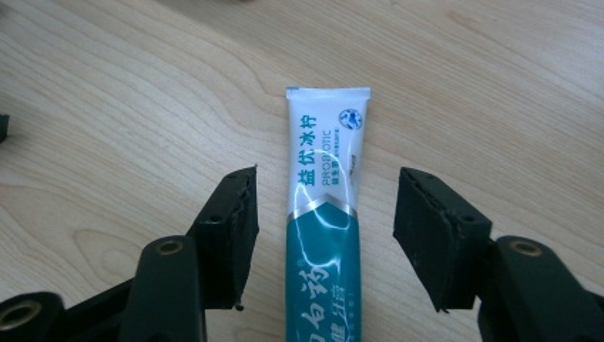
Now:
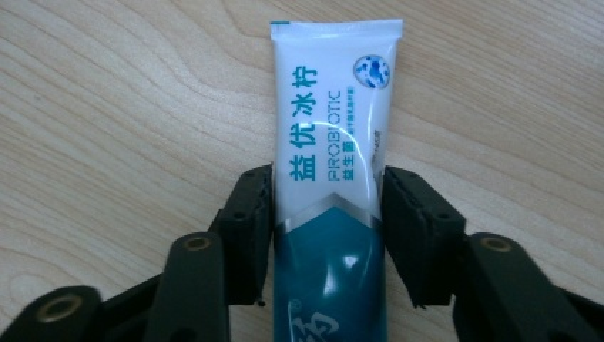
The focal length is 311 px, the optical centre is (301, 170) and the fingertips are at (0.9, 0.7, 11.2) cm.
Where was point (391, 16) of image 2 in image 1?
[364, 84]
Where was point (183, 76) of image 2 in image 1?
[226, 120]
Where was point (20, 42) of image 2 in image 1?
[120, 96]
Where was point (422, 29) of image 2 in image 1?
[385, 93]
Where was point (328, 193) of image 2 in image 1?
[323, 193]
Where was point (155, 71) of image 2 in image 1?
[208, 116]
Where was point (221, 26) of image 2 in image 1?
[253, 89]
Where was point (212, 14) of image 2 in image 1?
[247, 81]
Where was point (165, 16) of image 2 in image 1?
[216, 82]
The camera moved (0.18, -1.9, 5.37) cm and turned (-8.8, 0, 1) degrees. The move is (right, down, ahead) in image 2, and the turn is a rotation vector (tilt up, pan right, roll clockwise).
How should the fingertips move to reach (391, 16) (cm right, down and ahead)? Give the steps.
Same point in image 1: (364, 84)
Lens distortion: small
With the camera's turn undone = (364, 84) rotated by (8.8, 0, -1) degrees = (366, 29)
Parallax in x = 366 - 391 = -25 px
Pixels from centre = 366 - 301 = 65 px
Depth = (focal length * move right - pixels from centre * move ahead) / parallax = (311 * 0.18 - 65 * 5.37) / (-25) = (55.98 - 349.05) / (-25) = -293.07 / (-25) = 11.7 cm
Right of the camera = (x - centre x) * depth / focal length = (391 - 301) * 11.7 / 311 = 3.4 cm
Down from the camera = (y - centre y) * depth / focal length = (16 - 170) * 11.7 / 311 = -5.8 cm
Offset = (right, down, depth) - fingertips = (3.4, -5.8, 11.7) - (0.9, 0.7, 11.2) = (2.5, -6.5, 0.5) cm
Between the fingers? no
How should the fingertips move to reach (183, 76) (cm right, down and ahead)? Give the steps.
Same point in image 1: (226, 120)
Lens distortion: small
With the camera's turn undone = (226, 120) rotated by (8.8, 0, -1) degrees = (222, 71)
Parallax in x = 222 - 183 = 39 px
Pixels from centre = 222 - 301 = -79 px
Depth = (focal length * move right - pixels from centre * move ahead) / parallax = (311 * 0.18 - (-79) * 5.37) / 39 = (55.98 - (-424.23)) / 39 = 480.21 / 39 = 12.3 cm
Right of the camera = (x - centre x) * depth / focal length = (183 - 301) * 12.3 / 311 = -4.7 cm
Down from the camera = (y - centre y) * depth / focal length = (76 - 170) * 12.3 / 311 = -3.7 cm
Offset = (right, down, depth) - fingertips = (-4.7, -3.7, 12.3) - (0.9, 0.7, 11.2) = (-5.6, -4.4, 1.1) cm
Between the fingers? no
